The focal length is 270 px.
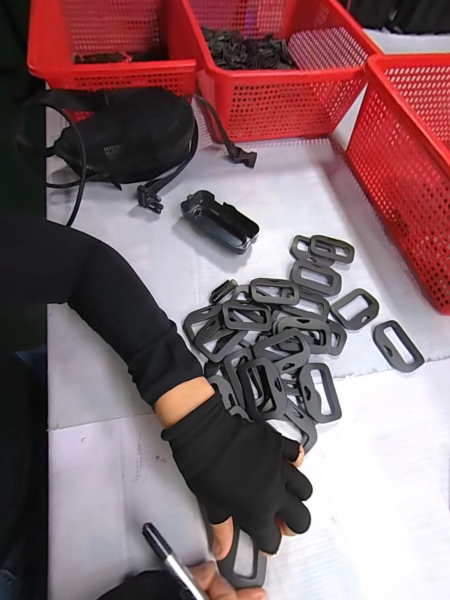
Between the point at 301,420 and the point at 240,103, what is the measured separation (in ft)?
1.415

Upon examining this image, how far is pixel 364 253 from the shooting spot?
39.0 cm

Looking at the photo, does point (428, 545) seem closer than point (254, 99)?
Yes

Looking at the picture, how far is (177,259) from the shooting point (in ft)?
1.160

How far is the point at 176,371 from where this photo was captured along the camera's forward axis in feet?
0.737

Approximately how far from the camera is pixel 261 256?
0.370m

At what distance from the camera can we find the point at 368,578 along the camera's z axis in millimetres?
238

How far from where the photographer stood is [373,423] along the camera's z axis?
0.294m

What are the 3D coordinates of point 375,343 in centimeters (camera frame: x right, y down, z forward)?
(18.1, 5.3, 33.3)

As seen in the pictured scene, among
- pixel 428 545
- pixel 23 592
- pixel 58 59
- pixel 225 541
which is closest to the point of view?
pixel 225 541

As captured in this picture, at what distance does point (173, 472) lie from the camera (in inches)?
9.92

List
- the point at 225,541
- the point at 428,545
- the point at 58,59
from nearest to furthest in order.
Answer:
1. the point at 225,541
2. the point at 428,545
3. the point at 58,59

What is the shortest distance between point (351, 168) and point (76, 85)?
448 mm

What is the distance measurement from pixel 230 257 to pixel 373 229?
228 millimetres

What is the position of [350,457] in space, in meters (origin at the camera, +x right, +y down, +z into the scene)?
(0.127, 0.160, 0.277)

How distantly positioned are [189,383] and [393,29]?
3.460 feet

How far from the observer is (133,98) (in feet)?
1.216

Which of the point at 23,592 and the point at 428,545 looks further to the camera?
the point at 23,592

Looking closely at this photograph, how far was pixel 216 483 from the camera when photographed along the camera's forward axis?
0.645 ft

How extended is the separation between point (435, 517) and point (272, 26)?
896mm

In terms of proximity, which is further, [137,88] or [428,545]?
[137,88]

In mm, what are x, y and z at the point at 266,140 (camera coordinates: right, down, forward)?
(72, -279, 478)

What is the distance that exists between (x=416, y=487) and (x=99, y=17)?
33.86 inches
